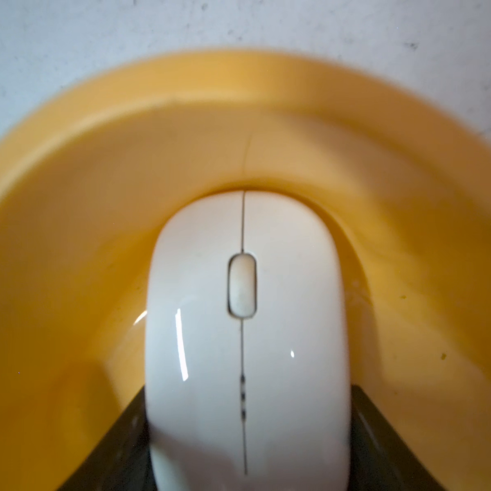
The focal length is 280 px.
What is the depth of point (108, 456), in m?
0.063
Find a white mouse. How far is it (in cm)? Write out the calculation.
Location: (246, 355)
Edge pixels: (145, 341), (346, 341)
Span in pixels = 346 - 145 = 201 px
True span: about 5.4 cm
Distance = focal length * true span / span in pixels = 280 * 5.4 / 201 = 7.5 cm
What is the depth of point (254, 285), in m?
0.075
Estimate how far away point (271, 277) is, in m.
0.076
